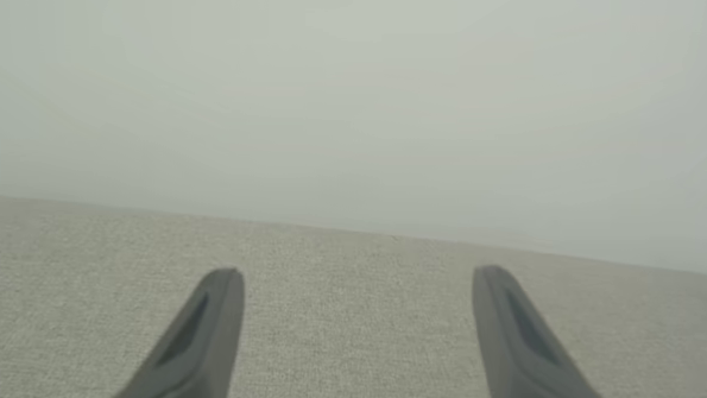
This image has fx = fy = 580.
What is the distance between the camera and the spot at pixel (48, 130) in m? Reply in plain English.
Looking through the camera, the spot at pixel (48, 130) is about 0.615 m away.
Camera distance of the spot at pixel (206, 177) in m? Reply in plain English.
The distance from the camera to the spot at pixel (206, 177) is 0.643 m.
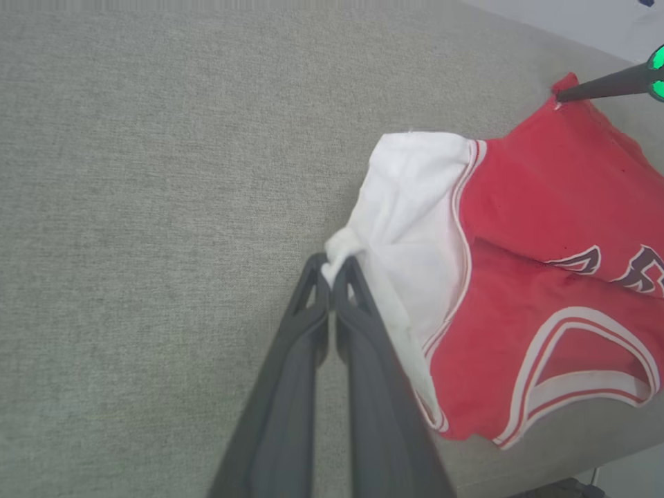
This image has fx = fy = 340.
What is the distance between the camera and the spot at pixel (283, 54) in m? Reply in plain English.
Looking through the camera, the spot at pixel (283, 54) is about 0.257 m away.
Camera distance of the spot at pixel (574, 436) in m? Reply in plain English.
The distance from the camera to the spot at pixel (574, 436) is 0.229 m.
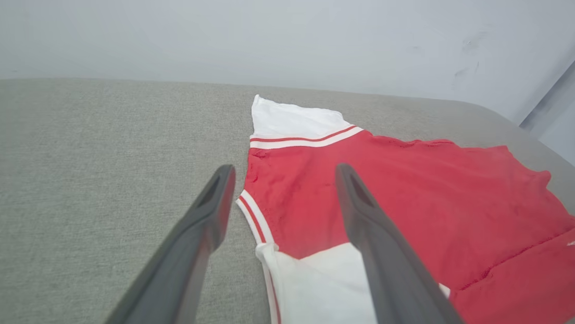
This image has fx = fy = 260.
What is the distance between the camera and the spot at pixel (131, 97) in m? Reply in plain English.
Looking through the camera, the spot at pixel (131, 97) is about 0.357 m away.
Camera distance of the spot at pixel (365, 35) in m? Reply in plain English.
The distance from the camera to the spot at pixel (365, 35) is 0.609 m.
